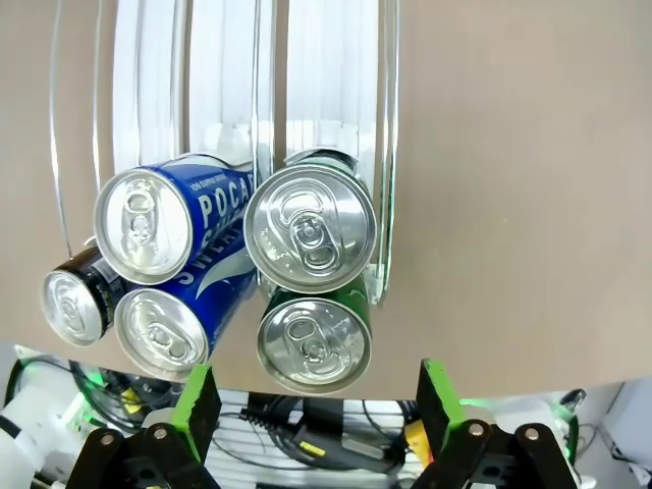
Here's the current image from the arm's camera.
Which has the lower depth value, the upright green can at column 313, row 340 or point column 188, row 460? point column 188, row 460
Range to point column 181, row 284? approx. 16.4 centimetres
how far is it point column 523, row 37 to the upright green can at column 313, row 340 approx. 27.1 centimetres
